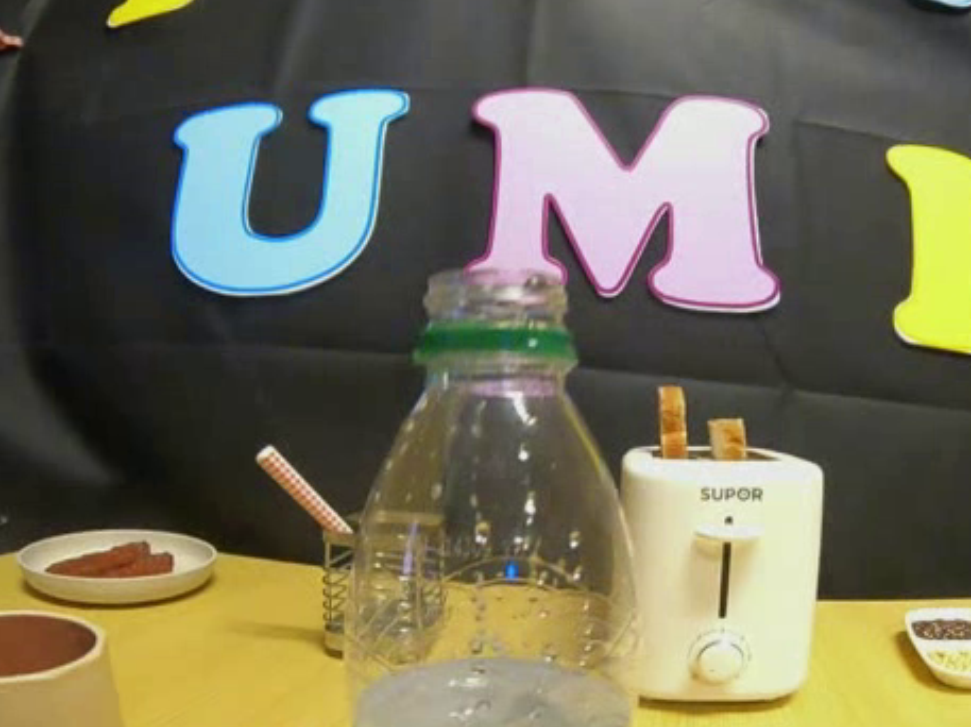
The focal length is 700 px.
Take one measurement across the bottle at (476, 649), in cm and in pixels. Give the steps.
Physical span ~ 5.7 cm
Endpoints: (345, 649), (629, 649)
Span in the image = 629 - 345 = 284 px
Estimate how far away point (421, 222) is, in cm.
73.4
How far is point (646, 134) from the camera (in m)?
0.70
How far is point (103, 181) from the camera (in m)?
0.80
